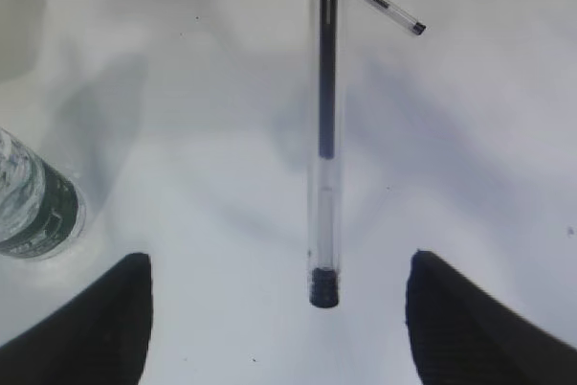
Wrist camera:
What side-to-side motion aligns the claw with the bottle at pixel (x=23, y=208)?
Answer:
Left: 13.0cm.
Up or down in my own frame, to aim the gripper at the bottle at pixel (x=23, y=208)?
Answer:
Down.
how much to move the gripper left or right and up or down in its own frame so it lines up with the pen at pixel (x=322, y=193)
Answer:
Right: 3.5cm, down: 7.8cm.
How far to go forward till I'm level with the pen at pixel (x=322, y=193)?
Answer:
22.3cm.
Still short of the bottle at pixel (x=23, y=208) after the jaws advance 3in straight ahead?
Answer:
Yes.
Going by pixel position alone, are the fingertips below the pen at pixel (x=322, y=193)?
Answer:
Yes.
